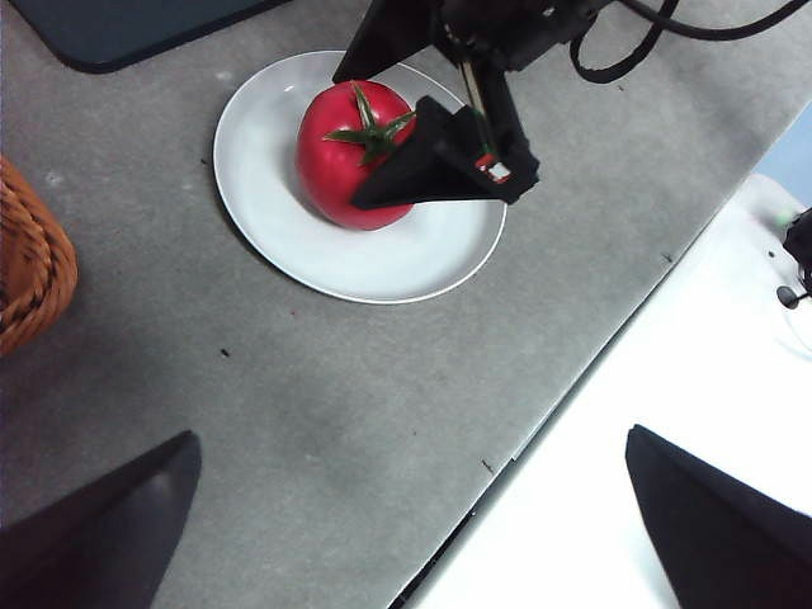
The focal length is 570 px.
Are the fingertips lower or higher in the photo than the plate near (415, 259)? Lower.
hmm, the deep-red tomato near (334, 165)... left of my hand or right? Left.
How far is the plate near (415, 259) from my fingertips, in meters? 0.251 m.
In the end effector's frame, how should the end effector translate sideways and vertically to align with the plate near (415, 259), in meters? 0.001 m left and 0.030 m down.
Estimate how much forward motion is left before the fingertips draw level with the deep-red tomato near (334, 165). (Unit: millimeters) 222 mm.
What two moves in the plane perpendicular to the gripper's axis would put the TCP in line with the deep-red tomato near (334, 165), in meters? 0.046 m left and 0.032 m up.
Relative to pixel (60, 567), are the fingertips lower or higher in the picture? Higher.
